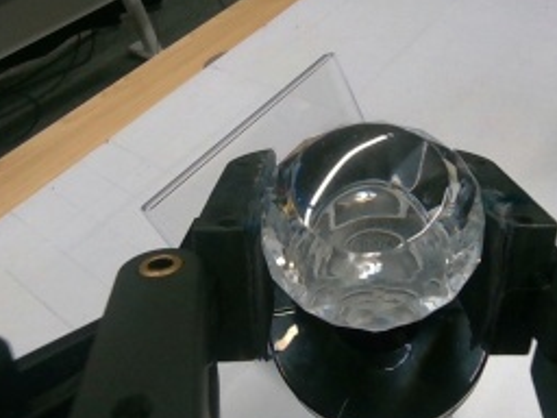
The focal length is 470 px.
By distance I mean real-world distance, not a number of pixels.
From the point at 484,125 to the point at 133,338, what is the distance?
1.085 ft

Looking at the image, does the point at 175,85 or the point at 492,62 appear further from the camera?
the point at 175,85

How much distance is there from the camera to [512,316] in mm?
83

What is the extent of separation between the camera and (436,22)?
43.8cm

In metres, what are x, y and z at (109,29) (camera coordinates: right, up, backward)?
(-0.663, 0.714, -1.981)

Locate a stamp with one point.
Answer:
(370, 238)

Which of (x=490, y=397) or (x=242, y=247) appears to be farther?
(x=490, y=397)

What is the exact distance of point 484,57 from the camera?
0.389m

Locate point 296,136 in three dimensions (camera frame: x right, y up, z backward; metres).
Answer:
(0.011, 0.040, -0.261)

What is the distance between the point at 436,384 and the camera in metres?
0.092

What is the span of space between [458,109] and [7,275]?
0.336m

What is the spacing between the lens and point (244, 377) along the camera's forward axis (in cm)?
24.7

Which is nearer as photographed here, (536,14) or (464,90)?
(464,90)

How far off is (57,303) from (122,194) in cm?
9.0

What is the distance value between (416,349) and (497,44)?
1.268 ft

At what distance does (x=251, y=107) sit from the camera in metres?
0.401

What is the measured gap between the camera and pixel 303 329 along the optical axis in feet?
0.325

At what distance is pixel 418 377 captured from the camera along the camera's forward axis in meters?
0.093
